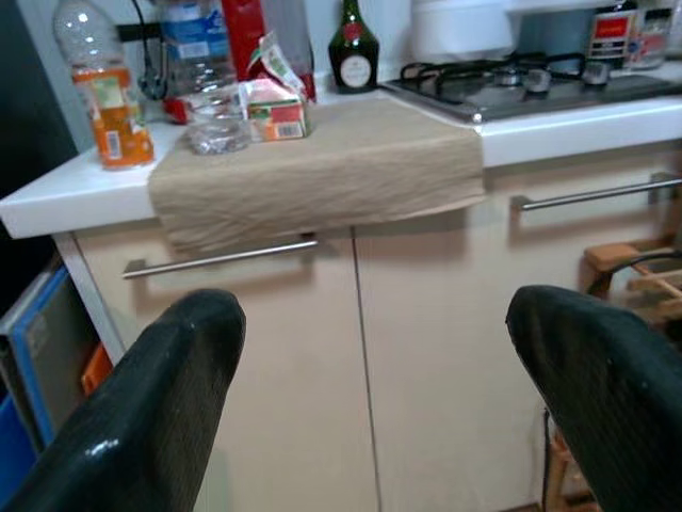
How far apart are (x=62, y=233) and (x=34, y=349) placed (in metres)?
0.11

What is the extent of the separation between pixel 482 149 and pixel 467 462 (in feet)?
1.75

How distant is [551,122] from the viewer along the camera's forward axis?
1.527 feet

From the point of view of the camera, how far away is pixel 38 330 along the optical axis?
16.05 inches

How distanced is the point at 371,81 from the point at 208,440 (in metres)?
0.86

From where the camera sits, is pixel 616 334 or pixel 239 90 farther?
pixel 239 90

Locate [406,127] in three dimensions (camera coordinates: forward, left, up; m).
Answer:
(0.504, -0.070, 0.153)

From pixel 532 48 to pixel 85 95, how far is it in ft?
2.45

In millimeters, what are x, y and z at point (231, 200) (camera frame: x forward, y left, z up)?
(427, 113, 58)

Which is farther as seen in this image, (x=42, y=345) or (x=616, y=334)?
(x=42, y=345)

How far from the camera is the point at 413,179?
44.5 cm

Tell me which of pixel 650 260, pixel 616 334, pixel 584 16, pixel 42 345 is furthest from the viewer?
pixel 584 16

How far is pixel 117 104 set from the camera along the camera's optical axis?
0.45 meters

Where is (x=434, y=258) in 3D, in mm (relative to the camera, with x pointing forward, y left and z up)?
(522, -106, 0)

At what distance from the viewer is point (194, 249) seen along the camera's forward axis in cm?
45.2

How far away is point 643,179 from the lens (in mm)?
514

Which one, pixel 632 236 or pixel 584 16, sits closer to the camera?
pixel 632 236

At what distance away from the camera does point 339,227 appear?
48.3 centimetres

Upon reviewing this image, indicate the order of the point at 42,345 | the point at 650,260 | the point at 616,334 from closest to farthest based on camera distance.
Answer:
1. the point at 616,334
2. the point at 42,345
3. the point at 650,260

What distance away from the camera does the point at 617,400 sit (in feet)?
0.21

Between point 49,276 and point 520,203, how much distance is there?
20.68 inches

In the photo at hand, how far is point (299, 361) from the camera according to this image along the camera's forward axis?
558 mm

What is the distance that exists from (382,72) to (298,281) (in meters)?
0.60
